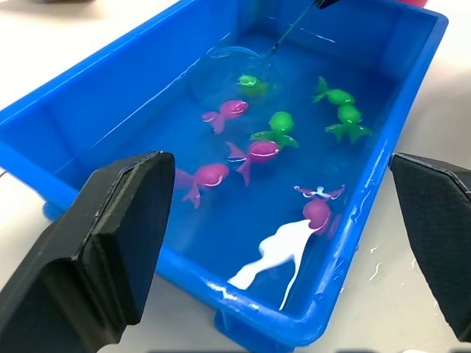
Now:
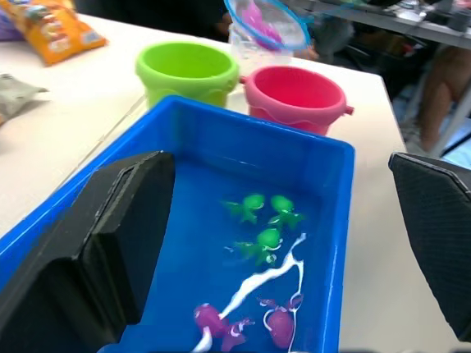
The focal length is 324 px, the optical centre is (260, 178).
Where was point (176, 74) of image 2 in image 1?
out of view
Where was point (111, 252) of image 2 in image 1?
on the gripper
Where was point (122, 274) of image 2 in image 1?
on the gripper
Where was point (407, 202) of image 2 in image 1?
on the gripper
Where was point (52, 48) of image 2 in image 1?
out of view
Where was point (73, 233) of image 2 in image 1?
on the gripper
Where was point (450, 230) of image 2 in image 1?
on the gripper
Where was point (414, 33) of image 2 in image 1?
out of view
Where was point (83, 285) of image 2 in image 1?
on the gripper
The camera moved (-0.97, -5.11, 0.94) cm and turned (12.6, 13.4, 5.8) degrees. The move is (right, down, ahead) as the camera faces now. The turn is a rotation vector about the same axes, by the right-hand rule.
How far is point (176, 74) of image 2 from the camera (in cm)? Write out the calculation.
In image 1: out of view, so can't triangulate
Estimated depth ~ 41.9 cm
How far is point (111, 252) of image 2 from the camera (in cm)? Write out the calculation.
In image 1: it moves with the camera, so can't triangulate
Estimated depth ~ 6.0 cm
